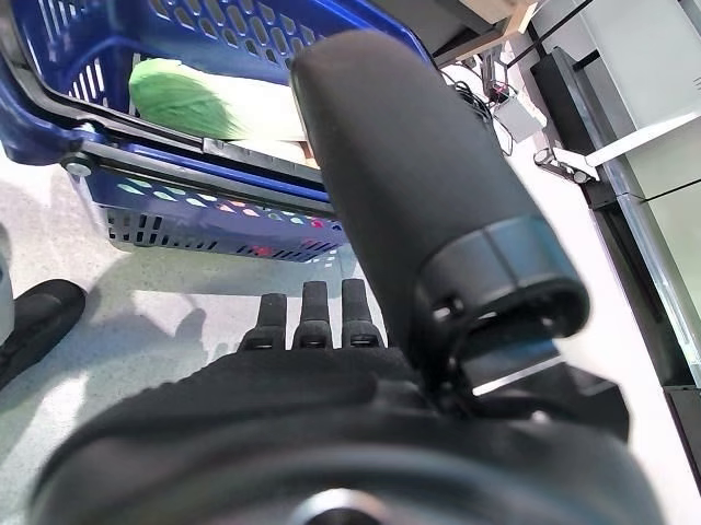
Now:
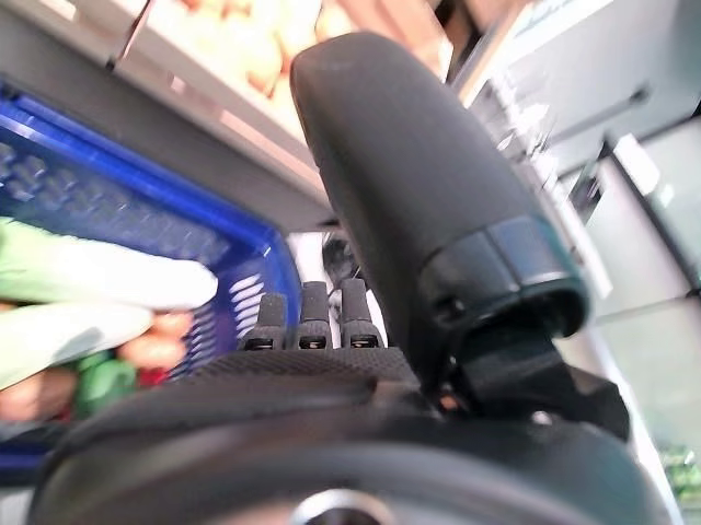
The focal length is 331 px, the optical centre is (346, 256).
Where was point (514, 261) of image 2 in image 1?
on the gripper
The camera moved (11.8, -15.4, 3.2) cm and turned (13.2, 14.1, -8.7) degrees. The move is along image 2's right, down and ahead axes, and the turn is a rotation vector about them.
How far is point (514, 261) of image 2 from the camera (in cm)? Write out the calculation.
Same point in image 1: it moves with the camera, so can't triangulate
Depth ≈ 5.4 cm
